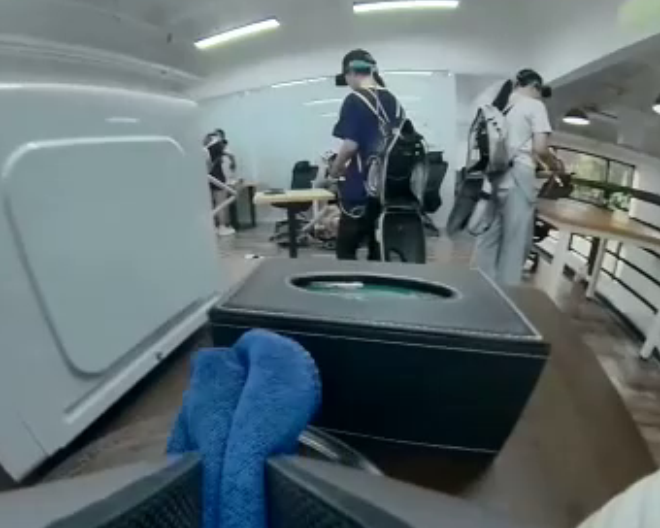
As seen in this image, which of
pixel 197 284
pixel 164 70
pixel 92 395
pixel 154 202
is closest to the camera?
pixel 92 395

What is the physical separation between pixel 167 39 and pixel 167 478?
19.205ft

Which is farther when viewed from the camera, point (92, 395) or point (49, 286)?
point (92, 395)

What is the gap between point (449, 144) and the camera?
4555 mm

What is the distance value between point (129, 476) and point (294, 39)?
5.529m

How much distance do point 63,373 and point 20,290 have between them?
0.067 metres

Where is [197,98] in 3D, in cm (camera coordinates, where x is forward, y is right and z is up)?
(455.3, -211.9, 301.9)

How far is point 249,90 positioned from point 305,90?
0.924m

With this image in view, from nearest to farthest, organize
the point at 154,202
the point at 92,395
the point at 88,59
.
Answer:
1. the point at 92,395
2. the point at 154,202
3. the point at 88,59

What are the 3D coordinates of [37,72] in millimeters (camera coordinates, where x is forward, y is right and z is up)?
(2101, -3142, 2521)

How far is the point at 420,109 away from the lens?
4.487 m

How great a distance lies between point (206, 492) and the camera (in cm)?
8.0

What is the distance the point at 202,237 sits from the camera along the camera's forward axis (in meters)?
0.308

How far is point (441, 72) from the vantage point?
4.317 metres

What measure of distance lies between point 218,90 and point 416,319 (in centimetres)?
558.8

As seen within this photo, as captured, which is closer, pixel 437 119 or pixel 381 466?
pixel 381 466

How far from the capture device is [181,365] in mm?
251

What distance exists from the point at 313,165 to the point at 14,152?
4614mm

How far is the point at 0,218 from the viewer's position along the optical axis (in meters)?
0.096

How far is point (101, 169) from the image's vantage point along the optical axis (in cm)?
16.6

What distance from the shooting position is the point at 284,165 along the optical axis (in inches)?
182.42

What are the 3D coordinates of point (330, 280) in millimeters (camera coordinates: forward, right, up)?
(244, 1, -13)

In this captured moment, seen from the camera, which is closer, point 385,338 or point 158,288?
point 385,338
